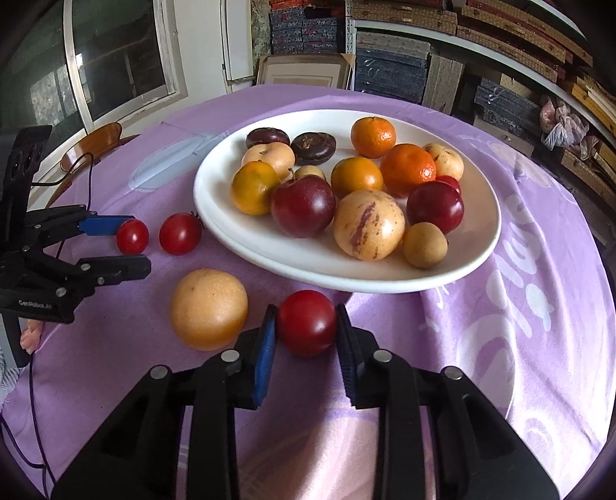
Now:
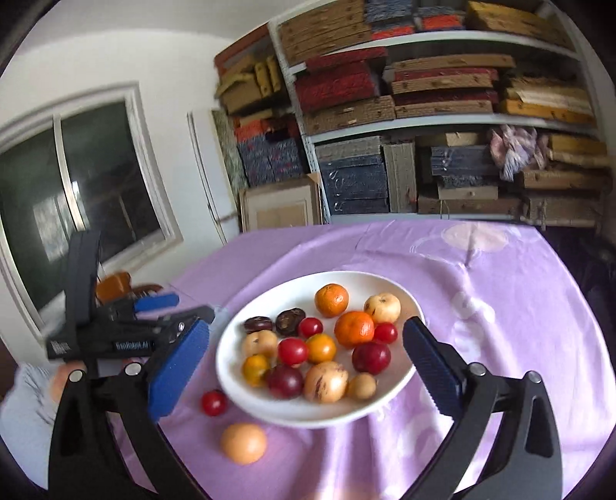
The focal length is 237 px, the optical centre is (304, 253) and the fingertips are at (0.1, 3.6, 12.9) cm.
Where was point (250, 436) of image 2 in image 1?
[221, 295]
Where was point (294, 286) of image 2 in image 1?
[321, 116]
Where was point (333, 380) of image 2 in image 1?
[388, 217]
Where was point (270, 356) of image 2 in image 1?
[280, 175]
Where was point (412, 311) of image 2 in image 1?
[474, 185]
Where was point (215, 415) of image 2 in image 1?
[177, 253]
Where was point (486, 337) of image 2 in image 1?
[542, 253]
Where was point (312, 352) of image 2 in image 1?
[349, 176]
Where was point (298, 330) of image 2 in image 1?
[324, 158]
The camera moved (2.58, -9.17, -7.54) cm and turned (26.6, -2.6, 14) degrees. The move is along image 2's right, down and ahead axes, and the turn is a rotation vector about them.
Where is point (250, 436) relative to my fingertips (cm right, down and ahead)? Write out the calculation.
In image 1: (221, 295)
Lens distortion: too large to triangulate
Estimated depth ≈ 16.3 cm
Right of the camera ≈ -4.9 cm
Down from the camera ≈ 16.7 cm
Offset = (right, down, depth) - fingertips = (-4.9, 16.7, 16.3) - (0.1, 3.6, 12.9) = (-5.0, 13.1, 3.4) cm
Between the fingers? no
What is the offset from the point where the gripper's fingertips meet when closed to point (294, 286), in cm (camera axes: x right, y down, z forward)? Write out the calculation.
In image 1: (321, 116)
Lens distortion: too large to triangulate
Estimated depth ≈ 37.6 cm
Right of the camera = (x - centre x) * depth / focal length = (294 - 304) * 37.6 / 237 = -1.6 cm
Down from the camera = (y - centre y) * depth / focal length = (286 - 253) * 37.6 / 237 = 5.2 cm
Offset = (right, down, depth) - fingertips = (-1.6, 5.2, 37.6) - (0.1, 3.6, 12.9) = (-1.7, 1.6, 24.7) cm
Between the fingers? no
